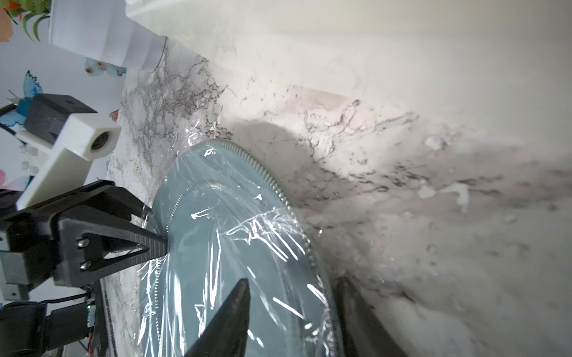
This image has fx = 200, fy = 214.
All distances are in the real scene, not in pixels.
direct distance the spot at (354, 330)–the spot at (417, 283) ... 1.2 inches
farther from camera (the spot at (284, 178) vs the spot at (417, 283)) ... The spot at (284, 178)
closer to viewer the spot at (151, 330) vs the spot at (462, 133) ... The spot at (462, 133)
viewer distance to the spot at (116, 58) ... 11.9 inches
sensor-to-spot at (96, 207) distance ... 7.2 inches
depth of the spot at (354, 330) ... 2.8 inches
